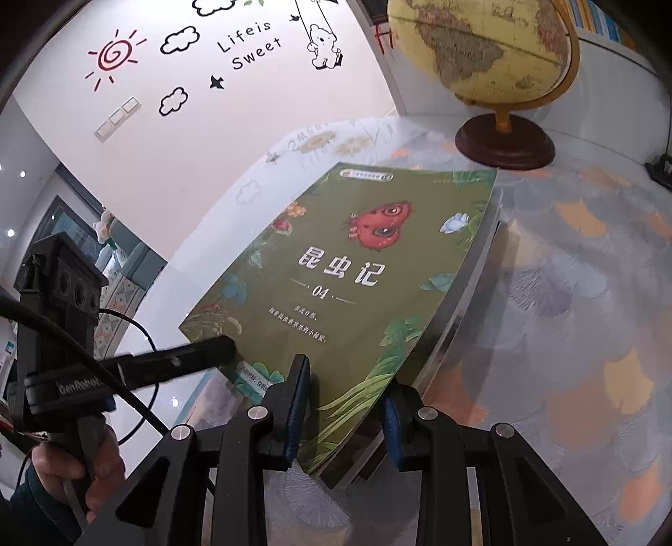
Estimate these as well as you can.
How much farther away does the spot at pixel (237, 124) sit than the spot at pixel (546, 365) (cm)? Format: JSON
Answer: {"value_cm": 97.5}
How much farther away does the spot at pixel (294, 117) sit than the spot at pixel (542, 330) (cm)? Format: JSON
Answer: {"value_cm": 118.3}
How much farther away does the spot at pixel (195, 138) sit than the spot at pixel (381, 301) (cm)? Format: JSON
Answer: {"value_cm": 83.7}
